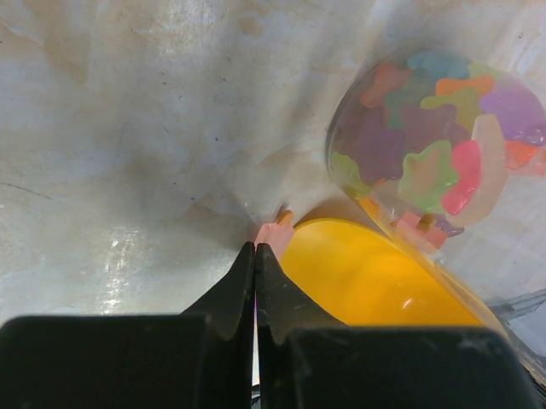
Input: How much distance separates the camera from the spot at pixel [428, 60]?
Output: about 12.2 cm
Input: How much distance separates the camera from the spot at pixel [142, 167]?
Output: about 10.2 cm
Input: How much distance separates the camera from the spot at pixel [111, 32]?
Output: about 7.8 cm
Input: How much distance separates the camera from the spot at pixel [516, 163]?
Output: about 10.9 cm
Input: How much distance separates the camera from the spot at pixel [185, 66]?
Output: about 9.1 cm
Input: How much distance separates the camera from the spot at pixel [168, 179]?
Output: about 11.0 cm
